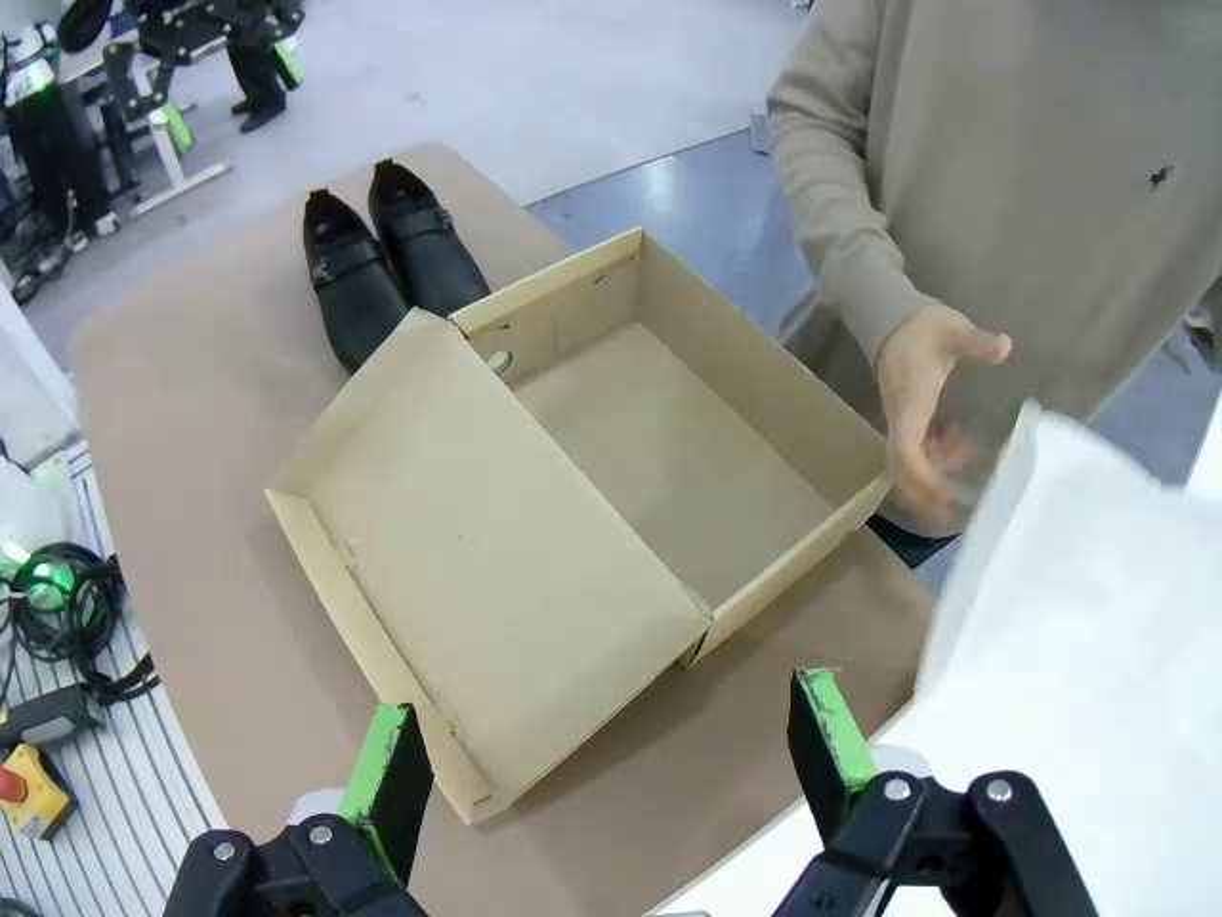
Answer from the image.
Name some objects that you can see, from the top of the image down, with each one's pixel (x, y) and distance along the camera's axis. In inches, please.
1. black shoe: [436, 272]; 26.7 in
2. black shoe: [361, 304]; 25.6 in
3. open cardboard box: [569, 488]; 18.6 in

